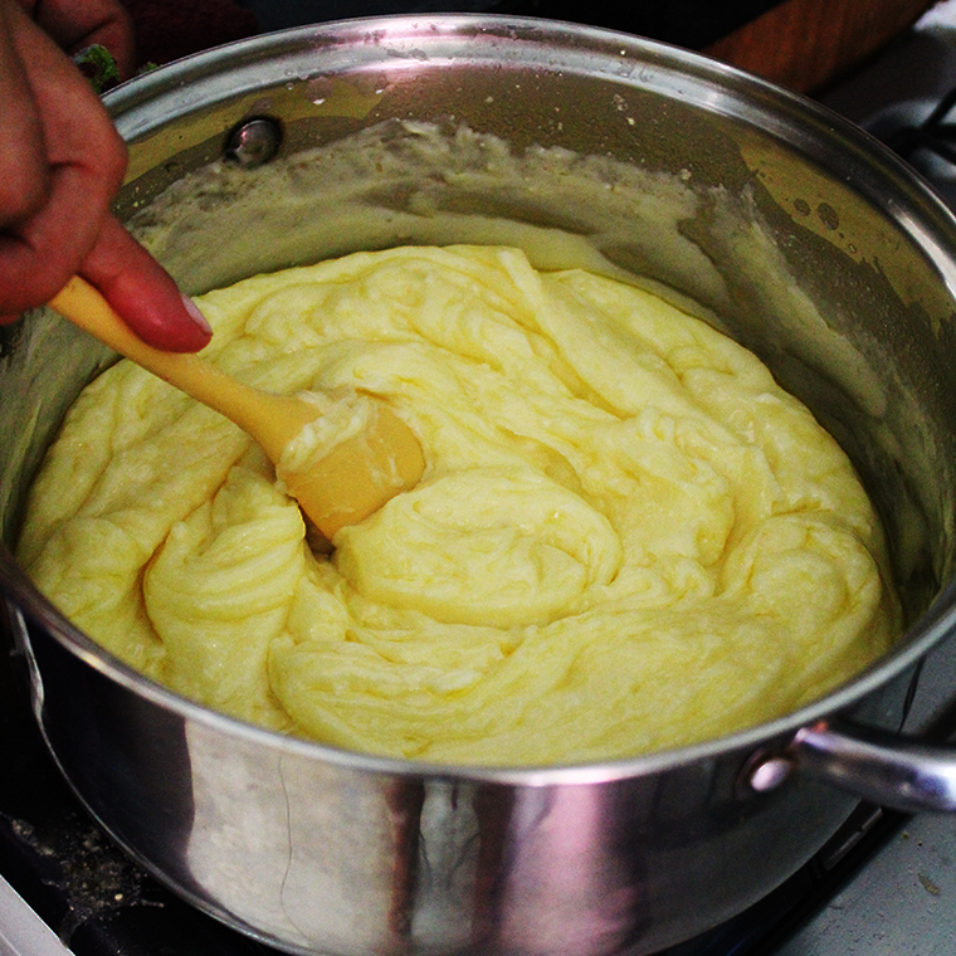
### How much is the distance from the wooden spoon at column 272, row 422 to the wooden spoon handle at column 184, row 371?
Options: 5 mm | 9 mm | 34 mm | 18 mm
34 mm

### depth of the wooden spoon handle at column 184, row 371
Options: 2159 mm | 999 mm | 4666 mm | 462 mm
462 mm

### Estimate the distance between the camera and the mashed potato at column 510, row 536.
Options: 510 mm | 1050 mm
510 mm

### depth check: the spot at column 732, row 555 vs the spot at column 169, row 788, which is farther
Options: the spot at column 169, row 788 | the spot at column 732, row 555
the spot at column 732, row 555

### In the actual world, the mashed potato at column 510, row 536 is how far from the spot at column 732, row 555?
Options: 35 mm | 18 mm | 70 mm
70 mm

